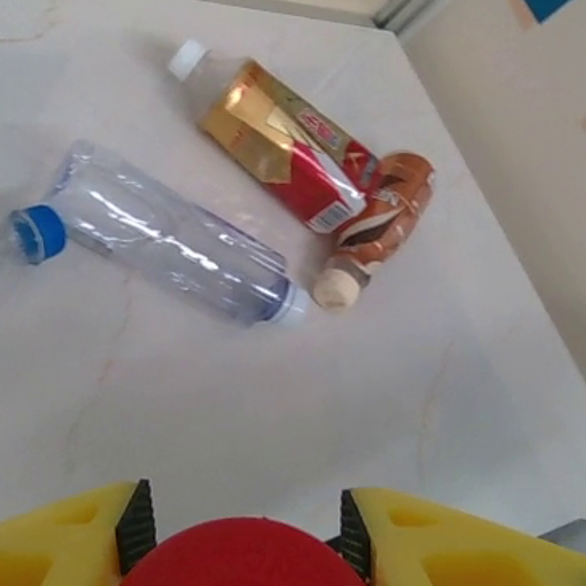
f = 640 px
The longest measurement of the bottle near (126,216) is around 17.7 cm.
Seen from the camera, the bottle near (126,216) lies at a depth of 36.9 cm.
